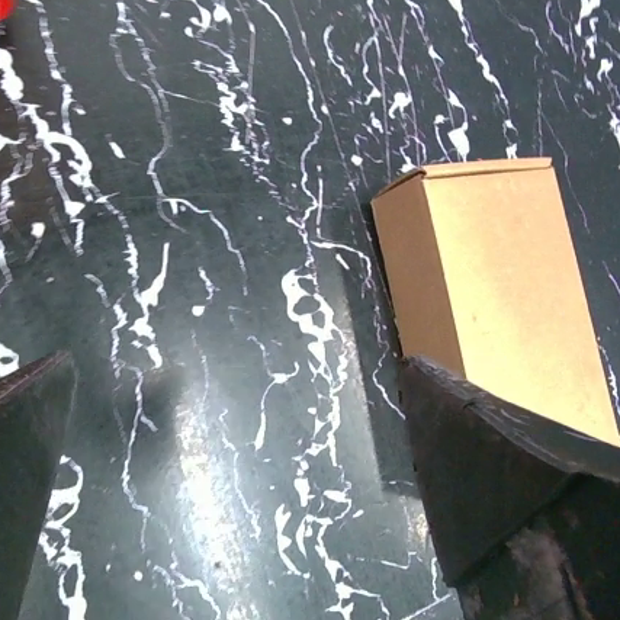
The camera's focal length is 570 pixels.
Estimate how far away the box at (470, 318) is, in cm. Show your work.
Physical size ≈ 10.2 cm
Opposite edges: (400, 335), (582, 291)
Apparent size = √((582 − 400)² + (335 − 291)²) = 187 px
Depth = focal length × physical size ÷ apparent size = 570 × 10.2 ÷ 187 = 31.1 cm
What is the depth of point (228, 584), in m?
0.283
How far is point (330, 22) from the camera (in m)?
0.354
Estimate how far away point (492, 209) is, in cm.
30.4
